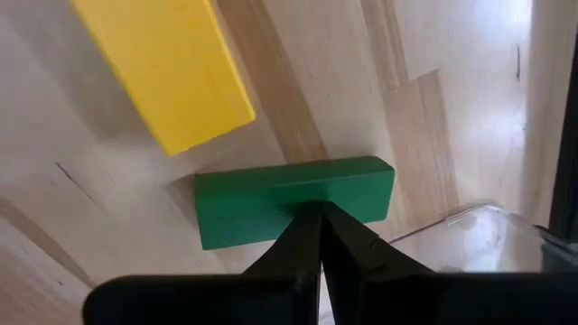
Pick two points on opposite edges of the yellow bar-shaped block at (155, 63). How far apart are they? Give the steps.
Real size ≈ 2.9 cm
Edges: (118, 80), (221, 34)
Size in the image = √((221 - 118)² + (80 - 34)²) = 113 px
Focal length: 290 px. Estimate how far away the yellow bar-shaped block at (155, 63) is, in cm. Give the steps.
Distance from the camera = focal length · real size / size in the image = 290 · 2.9 / 113 = 7.4 cm
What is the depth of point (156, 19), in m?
0.07
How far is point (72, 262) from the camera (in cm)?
10.5
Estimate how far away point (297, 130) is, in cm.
10.8
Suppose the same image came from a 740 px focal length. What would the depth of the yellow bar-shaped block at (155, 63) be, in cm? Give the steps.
Distance from the camera = focal length · real size / size in the image = 740 · 2.9 / 113 = 19.0 cm
